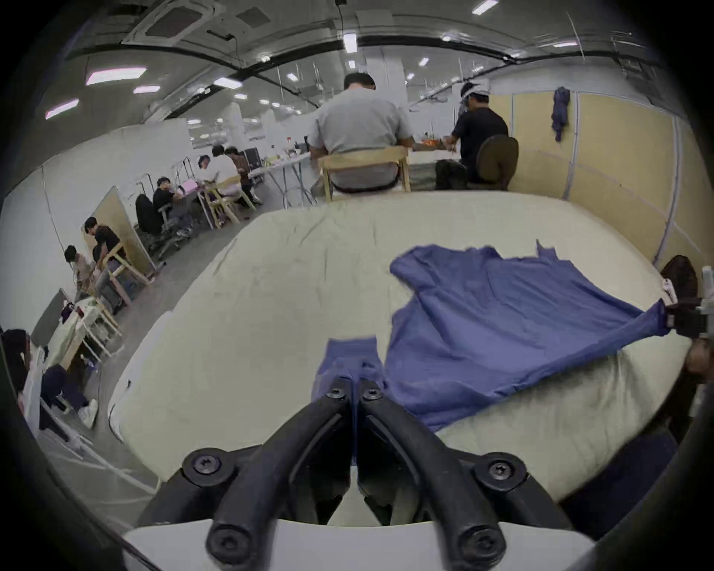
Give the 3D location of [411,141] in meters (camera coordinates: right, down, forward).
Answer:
(0.313, -0.836, 1.007)

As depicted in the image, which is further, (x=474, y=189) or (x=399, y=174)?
(x=474, y=189)

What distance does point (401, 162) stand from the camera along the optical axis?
1170mm

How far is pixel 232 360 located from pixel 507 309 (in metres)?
0.542

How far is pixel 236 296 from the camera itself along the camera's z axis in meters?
0.498

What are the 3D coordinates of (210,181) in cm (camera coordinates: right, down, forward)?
(-205.3, -147.1, 225.6)

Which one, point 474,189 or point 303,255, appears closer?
point 303,255

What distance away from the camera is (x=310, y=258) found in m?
0.580

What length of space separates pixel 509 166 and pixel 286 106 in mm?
6962

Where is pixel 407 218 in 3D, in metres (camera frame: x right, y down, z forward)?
(0.175, -0.239, 0.704)

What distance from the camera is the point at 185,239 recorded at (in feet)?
9.017

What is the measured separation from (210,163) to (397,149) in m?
2.744

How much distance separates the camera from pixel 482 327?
1.043 feet

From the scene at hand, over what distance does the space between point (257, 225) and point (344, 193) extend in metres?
0.581

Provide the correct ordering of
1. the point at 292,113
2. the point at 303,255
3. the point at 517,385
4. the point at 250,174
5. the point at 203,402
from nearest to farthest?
the point at 517,385, the point at 203,402, the point at 303,255, the point at 250,174, the point at 292,113

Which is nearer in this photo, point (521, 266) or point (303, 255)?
point (521, 266)

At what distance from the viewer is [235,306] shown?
466 mm

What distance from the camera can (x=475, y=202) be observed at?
78.8 centimetres

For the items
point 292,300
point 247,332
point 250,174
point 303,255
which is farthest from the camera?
point 250,174

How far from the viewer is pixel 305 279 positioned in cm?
51.0

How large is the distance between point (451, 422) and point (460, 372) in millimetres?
74

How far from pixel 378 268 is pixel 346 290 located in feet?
0.329

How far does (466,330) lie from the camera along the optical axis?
0.319 m
